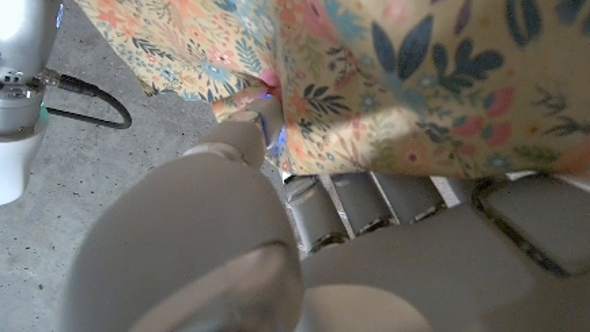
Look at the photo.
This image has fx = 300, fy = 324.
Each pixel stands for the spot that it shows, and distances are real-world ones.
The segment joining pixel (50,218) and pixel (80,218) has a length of 2.2 in.
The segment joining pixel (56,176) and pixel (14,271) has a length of 8.5 in.
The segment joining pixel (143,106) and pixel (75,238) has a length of 13.2 in.
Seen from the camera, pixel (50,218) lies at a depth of 32.1 in.
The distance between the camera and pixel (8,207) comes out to 30.9 in.
